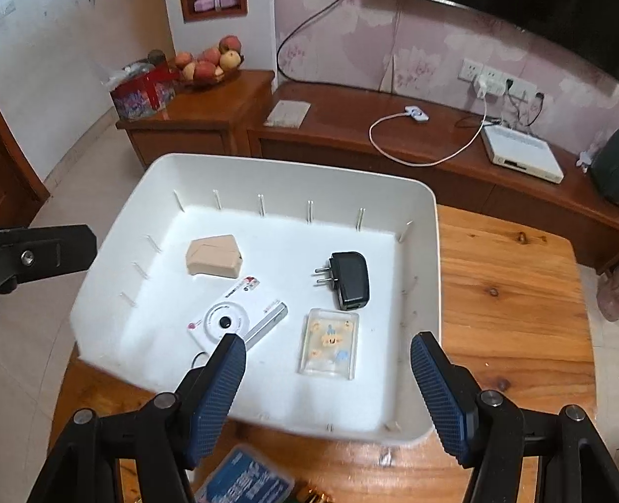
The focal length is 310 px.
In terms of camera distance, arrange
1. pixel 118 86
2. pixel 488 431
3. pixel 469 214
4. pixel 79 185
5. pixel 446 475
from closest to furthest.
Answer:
pixel 488 431 → pixel 446 475 → pixel 469 214 → pixel 118 86 → pixel 79 185

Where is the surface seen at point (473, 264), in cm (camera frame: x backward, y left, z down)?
(-32.9, -19.6, 1.5)

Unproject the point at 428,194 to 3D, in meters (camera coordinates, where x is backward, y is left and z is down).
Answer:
(-0.277, -0.114, -0.056)

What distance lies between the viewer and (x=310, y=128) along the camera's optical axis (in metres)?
0.94

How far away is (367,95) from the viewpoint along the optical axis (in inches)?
42.45

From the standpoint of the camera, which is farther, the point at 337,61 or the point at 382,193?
the point at 337,61

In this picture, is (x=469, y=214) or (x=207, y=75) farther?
(x=207, y=75)

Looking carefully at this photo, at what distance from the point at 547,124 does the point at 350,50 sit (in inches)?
34.62

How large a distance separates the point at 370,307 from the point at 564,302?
271 mm

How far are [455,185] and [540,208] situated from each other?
1.149 ft

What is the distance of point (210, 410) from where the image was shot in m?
0.08

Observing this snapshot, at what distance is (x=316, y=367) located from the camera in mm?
242

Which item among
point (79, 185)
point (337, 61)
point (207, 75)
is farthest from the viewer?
point (79, 185)

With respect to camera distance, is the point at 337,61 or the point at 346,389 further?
the point at 337,61

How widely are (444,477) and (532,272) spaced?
0.899 feet

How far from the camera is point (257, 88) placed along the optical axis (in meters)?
0.91

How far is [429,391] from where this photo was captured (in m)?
0.09

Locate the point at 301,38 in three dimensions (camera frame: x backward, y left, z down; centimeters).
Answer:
(-97.8, 4.6, -82.1)

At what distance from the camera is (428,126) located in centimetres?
96.2

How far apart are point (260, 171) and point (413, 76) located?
39.92 inches

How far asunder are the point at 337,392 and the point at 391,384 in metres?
0.05

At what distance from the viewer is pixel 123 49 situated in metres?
1.56

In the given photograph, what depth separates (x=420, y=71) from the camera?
972 mm
